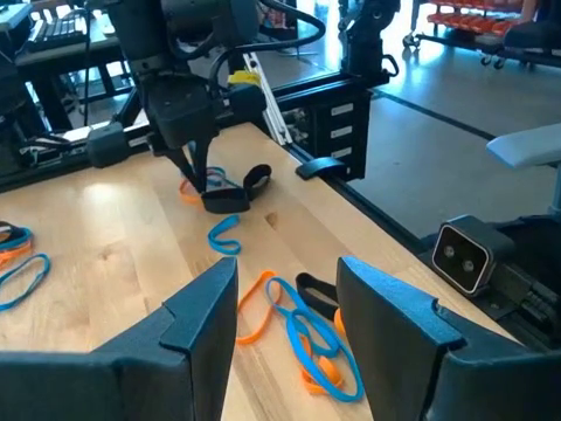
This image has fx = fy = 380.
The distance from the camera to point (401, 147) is 218 cm.
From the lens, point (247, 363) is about 27 cm away.
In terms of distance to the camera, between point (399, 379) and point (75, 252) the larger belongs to point (75, 252).
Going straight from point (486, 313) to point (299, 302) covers 14 cm.
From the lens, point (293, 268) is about 34 cm away.
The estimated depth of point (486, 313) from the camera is 29 cm.
